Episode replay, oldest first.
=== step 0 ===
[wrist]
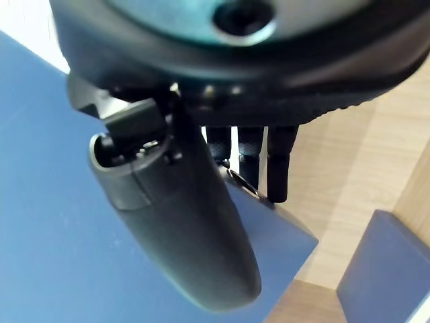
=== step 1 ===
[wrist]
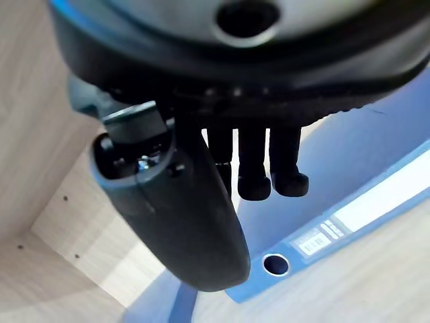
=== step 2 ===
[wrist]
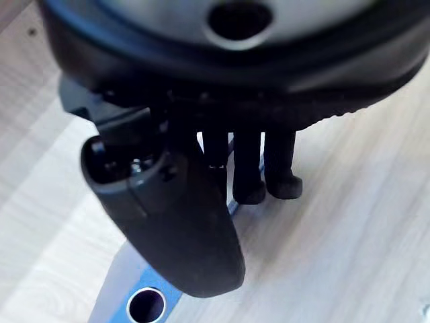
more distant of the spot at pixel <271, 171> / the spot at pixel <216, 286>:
spot at pixel <271, 171>
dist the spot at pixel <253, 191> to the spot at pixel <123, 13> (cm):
10.1
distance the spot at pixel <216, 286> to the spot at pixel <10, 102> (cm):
37.7
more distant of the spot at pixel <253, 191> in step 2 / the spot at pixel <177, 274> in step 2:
spot at pixel <253, 191> in step 2
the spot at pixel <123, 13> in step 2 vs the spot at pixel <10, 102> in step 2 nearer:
spot at pixel <123, 13> in step 2
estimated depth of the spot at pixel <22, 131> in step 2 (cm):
27.7
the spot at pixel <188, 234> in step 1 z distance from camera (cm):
6.3
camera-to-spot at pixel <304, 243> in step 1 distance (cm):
18.7
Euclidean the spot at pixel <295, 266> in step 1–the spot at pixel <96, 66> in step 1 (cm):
21.4
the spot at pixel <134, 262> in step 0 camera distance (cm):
10.8
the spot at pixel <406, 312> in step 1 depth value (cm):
11.1
